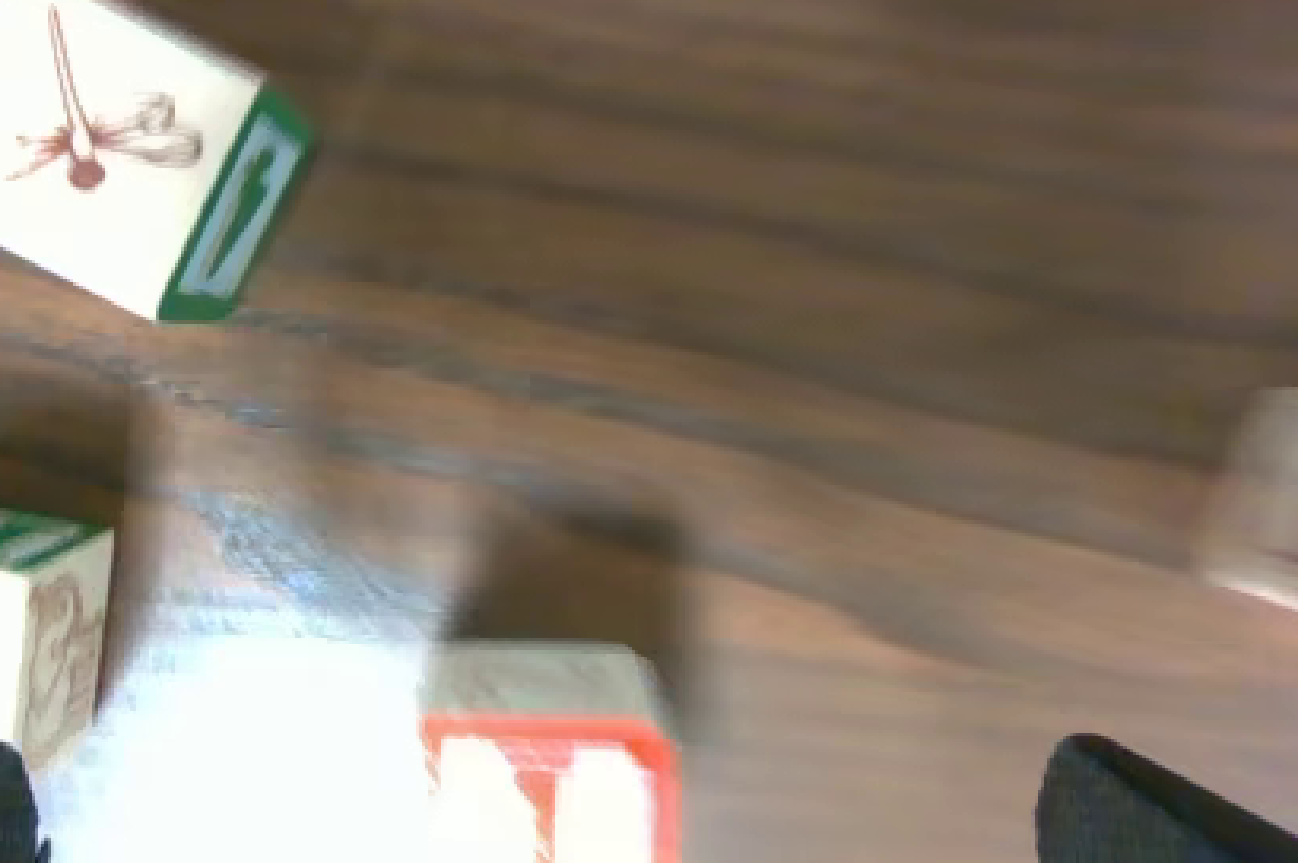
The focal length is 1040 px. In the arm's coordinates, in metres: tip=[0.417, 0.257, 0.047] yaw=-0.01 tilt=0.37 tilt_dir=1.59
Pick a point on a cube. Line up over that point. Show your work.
Cube: at (547, 721)
Going straight down, the gripper lands at: (521, 728)
Offset right in the picture ≈ 0.003 m
Offset up in the picture ≈ 0.000 m
Picture right, in the arm's axes = (cos(yaw), sin(yaw)) = (cos(-0.01), sin(-0.01)) = (1.000, -0.010)
Picture up, in the arm's axes = (-sin(yaw), cos(yaw)) = (0.010, 1.000)
Move = offset right × picture right + offset up × picture up = 0.003 × (1.000, -0.010) + 0.000 × (0.010, 1.000) = (0.003, 0.000) m
New position = tip + move = (0.417, 0.257) + (0.003, 0.000) = (0.420, 0.257) m
Distance to move = √(0.003² + 0.000²) = 0.003 m
Lined up before moving (within 0.02 m)? 0.003 < 0.02, so yes
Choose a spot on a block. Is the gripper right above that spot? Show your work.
Block: at (119, 150)
Going straight down, the gripper lands at: (521, 728)
Offset right in the picture ≈ -0.046 m
Offset up in the picture ≈ 0.066 m
Picture right, in the arm's axes = (cos(yaw), sin(yaw)) = (cos(-0.01), sin(-0.01)) = (1.000, -0.010)
Picture up, in the arm's axes = (-sin(yaw), cos(yaw)) = (0.010, 1.000)
Move = offset right × picture right + offset up × picture up = -0.046 × (1.000, -0.010) + 0.066 × (0.010, 1.000) = (-0.045, 0.066) m
New position = tip + move = (0.417, 0.257) + (-0.045, 0.066) = (0.372, 0.323) m
Distance to move = √((-0.045)² + 0.066²) = 0.080 m
Lined up (within 0.02 m)? 0.080 ≥ 0.02, so no
